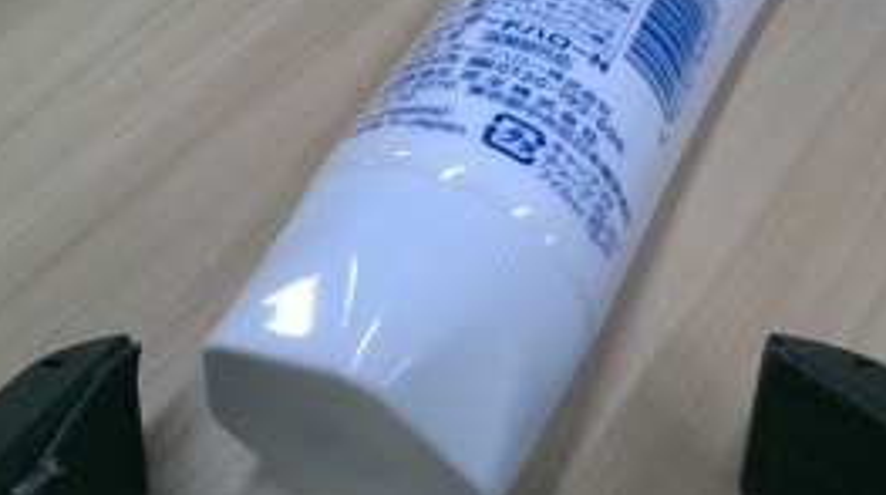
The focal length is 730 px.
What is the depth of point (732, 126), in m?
0.131
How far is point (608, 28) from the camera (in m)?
0.092
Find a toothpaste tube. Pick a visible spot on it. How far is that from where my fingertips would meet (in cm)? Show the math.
Where the fingertips would meet: at (437, 368), depth ≈ 11.2 cm
Toothpaste tube: at (449, 341), depth ≈ 6.8 cm
Ahead = object depth - fingertip depth = 6.8 - 11.2 = -4.4 cm
Right of the fingertips ≈ -0.3 cm
Down from the fingertips ≈ -0.5 cm
Straight-line distance = sqrt(ahead^2 + right^2 + down^2) = sqrt((-4.4)^2 + (-0.3)^2 + (-0.5)^2) = 4.4 cm
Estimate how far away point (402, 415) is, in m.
0.065
